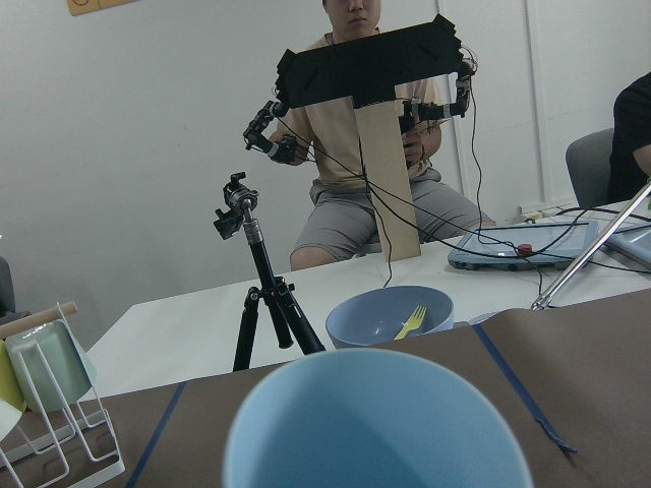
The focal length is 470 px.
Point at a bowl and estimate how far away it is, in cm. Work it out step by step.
Position in the image: (369, 319)
Edges: (325, 326), (452, 301)
Size in pixels = √((452 - 325)² + (326 - 301)²) = 129 px
Physical size ≈ 19.8 cm
Distance = focal length · physical size / size in pixels = 470 · 19.8 / 129 = 72.1 cm
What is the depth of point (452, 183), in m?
2.506
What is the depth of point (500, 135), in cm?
245.1
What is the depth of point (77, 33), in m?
2.206
